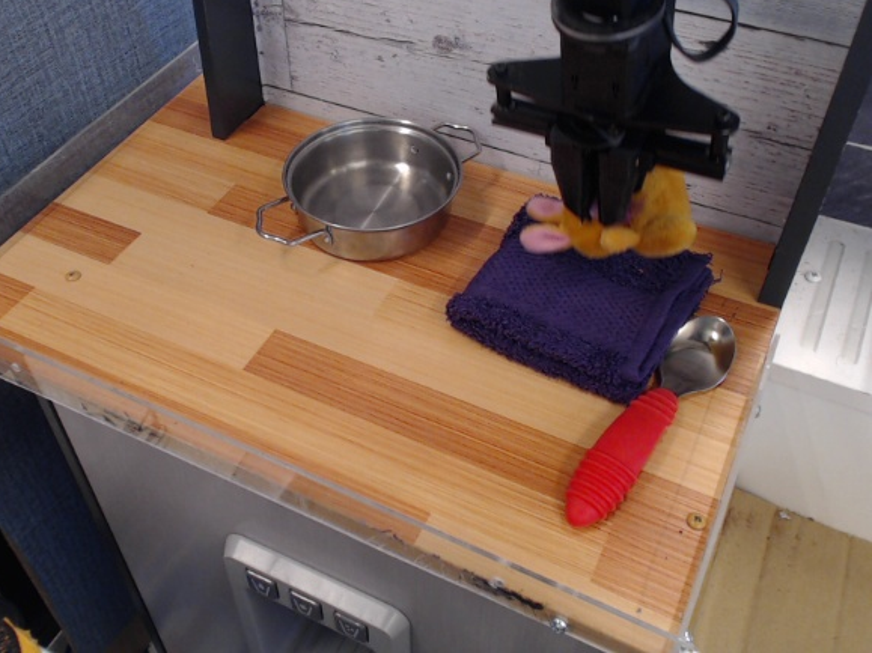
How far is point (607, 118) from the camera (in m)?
0.358
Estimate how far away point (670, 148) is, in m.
0.366
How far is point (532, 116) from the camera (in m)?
0.391
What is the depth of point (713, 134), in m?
0.352
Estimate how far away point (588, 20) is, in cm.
32.5
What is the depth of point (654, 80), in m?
0.365
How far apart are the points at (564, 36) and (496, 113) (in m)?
0.067
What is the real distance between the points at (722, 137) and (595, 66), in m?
0.057
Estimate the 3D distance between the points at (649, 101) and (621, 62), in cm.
3.1
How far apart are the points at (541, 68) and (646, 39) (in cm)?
5.3
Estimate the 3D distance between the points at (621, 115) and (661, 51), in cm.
3.3
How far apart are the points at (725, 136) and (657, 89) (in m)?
0.032
